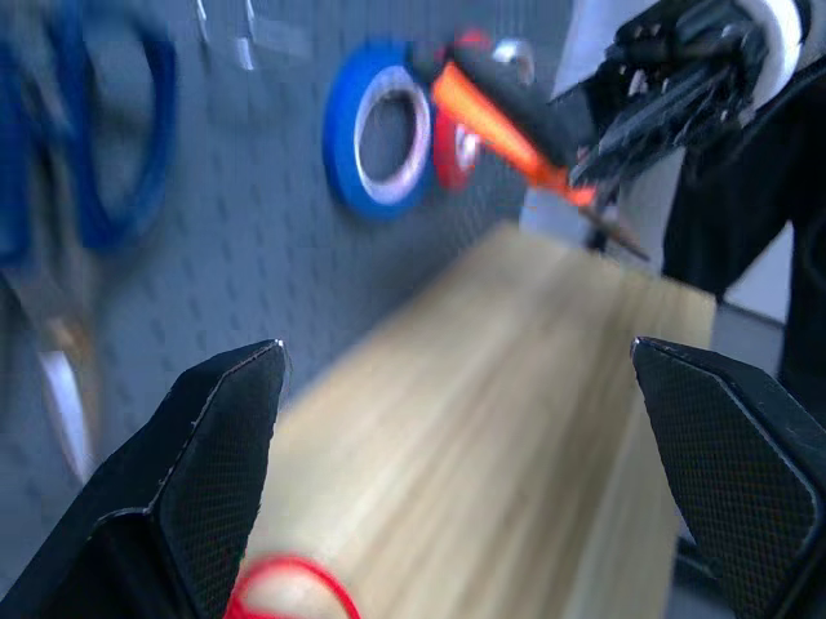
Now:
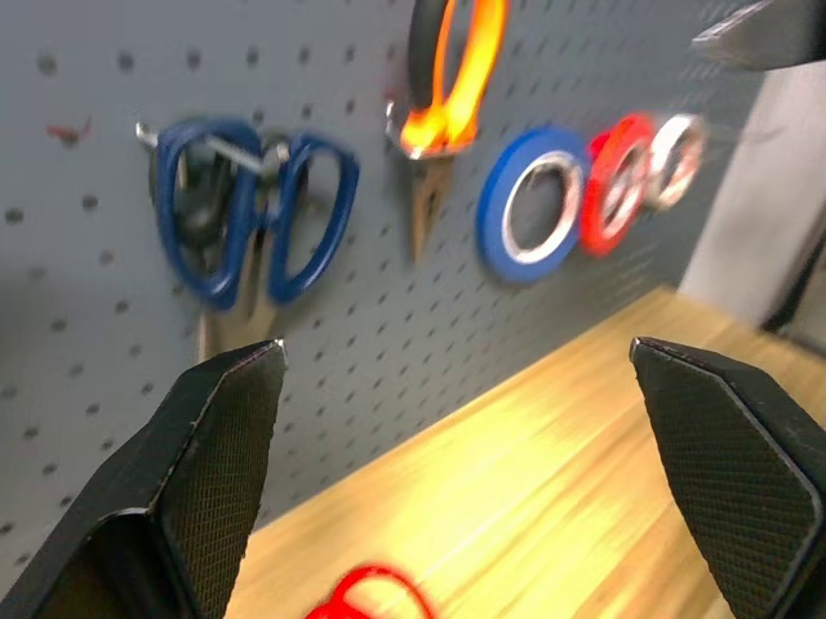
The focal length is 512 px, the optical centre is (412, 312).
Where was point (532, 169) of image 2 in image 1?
[377, 89]
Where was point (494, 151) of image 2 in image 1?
[334, 67]
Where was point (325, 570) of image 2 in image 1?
hidden
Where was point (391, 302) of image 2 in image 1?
[236, 252]
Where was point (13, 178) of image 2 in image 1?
out of view
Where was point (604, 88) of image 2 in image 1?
[439, 4]
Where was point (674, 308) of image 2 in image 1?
[521, 240]
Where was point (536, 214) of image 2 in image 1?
[385, 144]
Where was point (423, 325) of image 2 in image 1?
[278, 278]
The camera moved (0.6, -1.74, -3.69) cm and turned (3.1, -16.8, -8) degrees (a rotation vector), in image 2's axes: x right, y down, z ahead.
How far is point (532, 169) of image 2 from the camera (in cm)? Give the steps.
Same point in image 1: (377, 89)
Lens distortion: small
With the camera's turn undone = (377, 89) rotated by (-3.1, 16.8, 8) degrees = (558, 123)
Shift in y = 123 − 169 = -46 px
Pixels from centre = 123 − 312 = -189 px
Depth = (focal length × move down − pixels from centre × move ahead) ÷ shift = (512 × (-1.74) − (-189) × (-3.69)) ÷ (-46) = (-890.88 − 697.41) ÷ (-46) = -1588.29 ÷ (-46) = 34.5 cm
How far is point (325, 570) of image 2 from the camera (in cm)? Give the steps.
Same point in image 1: hidden, so can't triangulate
Depth by eye ≈ 31.8 cm
